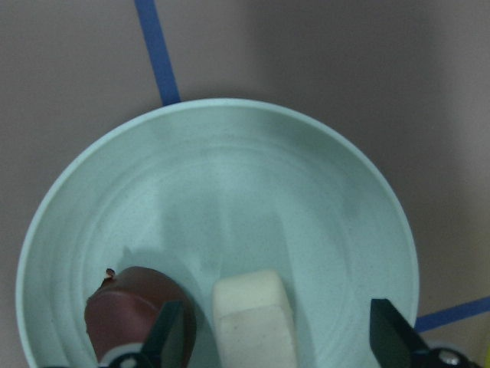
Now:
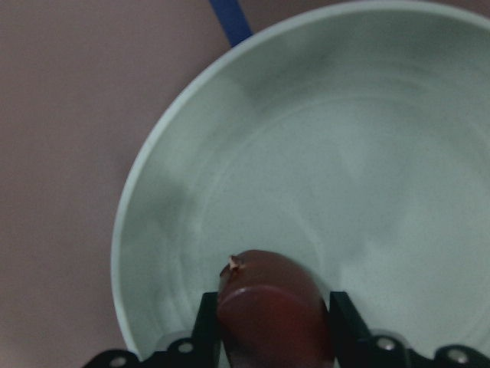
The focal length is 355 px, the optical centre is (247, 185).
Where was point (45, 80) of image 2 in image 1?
[13, 96]
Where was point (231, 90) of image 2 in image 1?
[151, 137]
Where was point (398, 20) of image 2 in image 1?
[278, 116]
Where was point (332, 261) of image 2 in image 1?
[210, 287]
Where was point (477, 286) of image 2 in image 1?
[323, 332]
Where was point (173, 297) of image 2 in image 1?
[71, 290]
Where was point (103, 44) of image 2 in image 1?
[66, 80]
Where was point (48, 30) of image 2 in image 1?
[26, 61]
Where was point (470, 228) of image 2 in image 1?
[323, 282]
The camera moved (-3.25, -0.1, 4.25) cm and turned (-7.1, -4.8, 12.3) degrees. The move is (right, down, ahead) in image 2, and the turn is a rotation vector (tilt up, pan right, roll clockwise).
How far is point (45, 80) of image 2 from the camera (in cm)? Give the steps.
In image 1: (13, 96)
Lens distortion: small
Corrected for the turn = (13, 96) rotated by (7.1, 4.8, -12.3) degrees = (30, 102)
Parallax in y = 102 - 80 = 22 px
Pixels from centre = 102 - 185 = -83 px
Depth = (focal length * move down - pixels from centre * move ahead) / parallax = (355 * (-0.1) - (-83) * 4.25) / 22 = (-35.5 - (-352.75)) / 22 = 317.25 / 22 = 14.4 cm
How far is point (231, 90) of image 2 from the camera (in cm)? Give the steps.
In image 1: (151, 137)
Lens distortion: small
Corrected for the turn = (151, 137) rotated by (7.1, 4.8, -12.3) degrees = (168, 112)
Parallax in x = 168 - 231 = -63 px
Pixels from centre = 168 - 247 = -79 px
Depth = (focal length * move right - pixels from centre * move ahead) / parallax = (355 * (-3.25) - (-79) * 4.25) / (-63) = (-1153.75 - (-335.75)) / (-63) = -818 / (-63) = 13.0 cm
